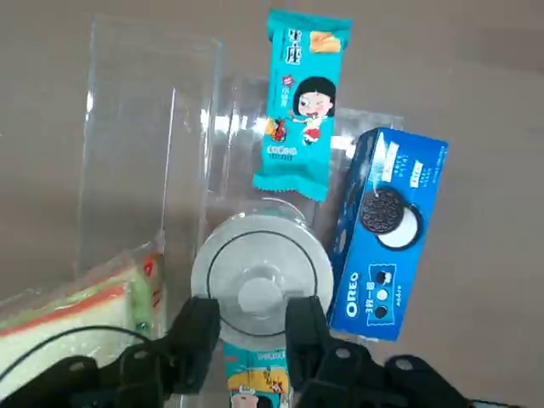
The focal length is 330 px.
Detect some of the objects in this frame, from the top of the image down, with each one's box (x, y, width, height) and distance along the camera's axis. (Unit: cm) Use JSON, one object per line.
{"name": "teal snack packet", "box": [252, 10, 100, 191], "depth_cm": 21.7}
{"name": "clear plastic tray", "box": [76, 17, 146, 256], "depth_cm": 33.4}
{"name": "clear plastic tray", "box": [206, 76, 197, 171], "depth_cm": 34.0}
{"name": "blue Oreo box", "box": [329, 128, 119, 213], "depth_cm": 26.8}
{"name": "teal snack packet", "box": [224, 343, 67, 65], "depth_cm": 23.5}

